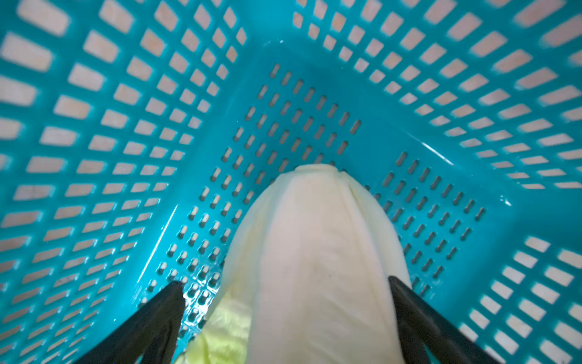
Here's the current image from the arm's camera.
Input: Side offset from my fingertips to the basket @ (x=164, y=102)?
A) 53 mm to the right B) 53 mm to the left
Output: B)
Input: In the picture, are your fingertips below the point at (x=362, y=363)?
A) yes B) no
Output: B)
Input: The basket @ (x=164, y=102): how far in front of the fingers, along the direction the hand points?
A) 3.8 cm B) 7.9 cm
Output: A)
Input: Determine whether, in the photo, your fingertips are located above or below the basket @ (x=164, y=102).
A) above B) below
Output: B)
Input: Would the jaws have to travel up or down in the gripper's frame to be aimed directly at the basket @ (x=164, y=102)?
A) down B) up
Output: B)
